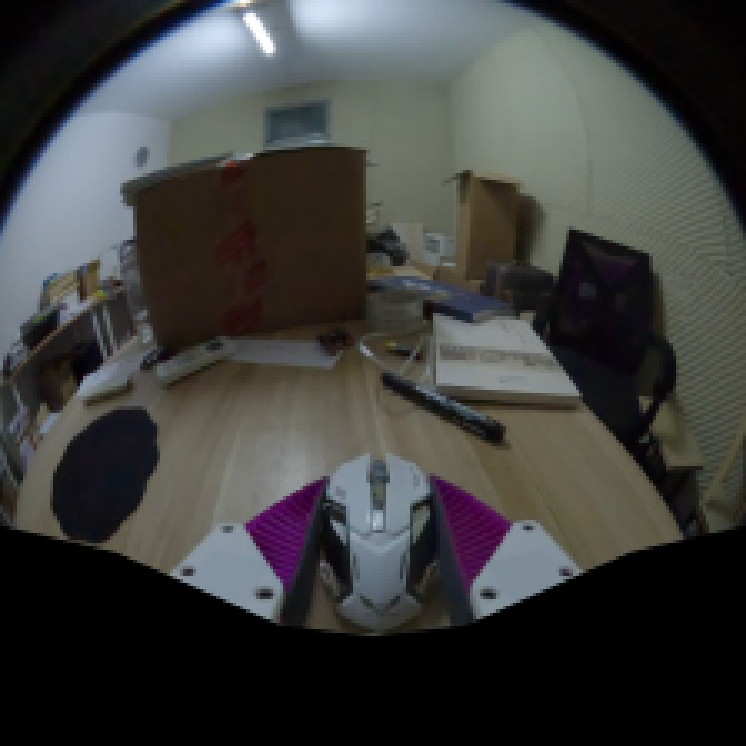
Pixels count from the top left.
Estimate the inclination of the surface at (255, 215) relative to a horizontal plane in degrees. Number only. 89
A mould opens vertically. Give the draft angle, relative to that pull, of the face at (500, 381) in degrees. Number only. 89
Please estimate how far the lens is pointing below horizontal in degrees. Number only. 31
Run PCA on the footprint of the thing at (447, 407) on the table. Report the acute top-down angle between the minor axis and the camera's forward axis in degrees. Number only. 45
